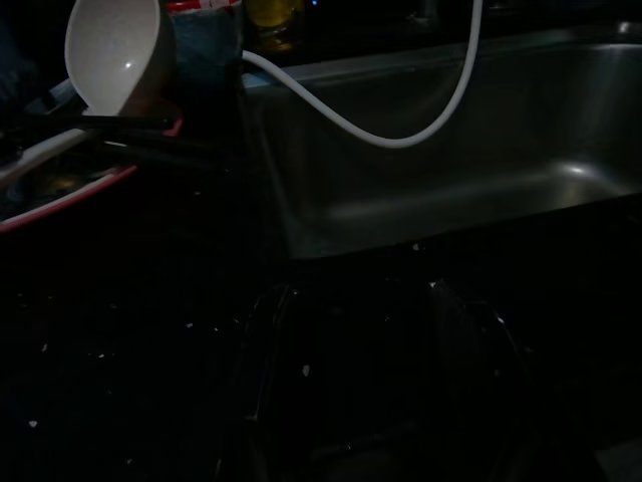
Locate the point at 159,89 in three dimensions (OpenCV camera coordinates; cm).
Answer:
(-9.5, -8.6, 23.6)

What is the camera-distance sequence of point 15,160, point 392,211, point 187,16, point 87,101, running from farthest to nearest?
point 392,211, point 187,16, point 87,101, point 15,160

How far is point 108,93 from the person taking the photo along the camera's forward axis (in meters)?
0.233

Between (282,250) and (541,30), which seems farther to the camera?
(541,30)

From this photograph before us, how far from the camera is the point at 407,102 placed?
529mm

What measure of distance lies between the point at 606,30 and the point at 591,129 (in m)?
0.128

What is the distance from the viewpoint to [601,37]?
54.2 cm

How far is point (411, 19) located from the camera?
21.71 inches

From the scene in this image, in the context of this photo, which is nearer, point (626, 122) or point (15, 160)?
point (15, 160)

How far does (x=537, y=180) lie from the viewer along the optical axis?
615mm

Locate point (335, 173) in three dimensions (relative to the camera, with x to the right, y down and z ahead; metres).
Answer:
(0.017, -0.086, 0.543)

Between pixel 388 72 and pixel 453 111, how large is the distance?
0.354 ft

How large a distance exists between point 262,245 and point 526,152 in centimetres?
58.4

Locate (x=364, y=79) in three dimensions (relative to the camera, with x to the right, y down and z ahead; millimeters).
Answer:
(51, -195, 502)

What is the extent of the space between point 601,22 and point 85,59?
25.09 inches

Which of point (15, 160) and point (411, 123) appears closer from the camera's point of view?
point (15, 160)

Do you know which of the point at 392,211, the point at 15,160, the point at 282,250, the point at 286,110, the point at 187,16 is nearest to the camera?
the point at 282,250

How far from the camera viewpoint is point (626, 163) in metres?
0.553

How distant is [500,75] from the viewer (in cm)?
53.6

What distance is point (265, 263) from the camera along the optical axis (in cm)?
13.1

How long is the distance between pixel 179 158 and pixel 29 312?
92mm

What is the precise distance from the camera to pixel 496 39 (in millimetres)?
534

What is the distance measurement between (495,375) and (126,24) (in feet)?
0.873
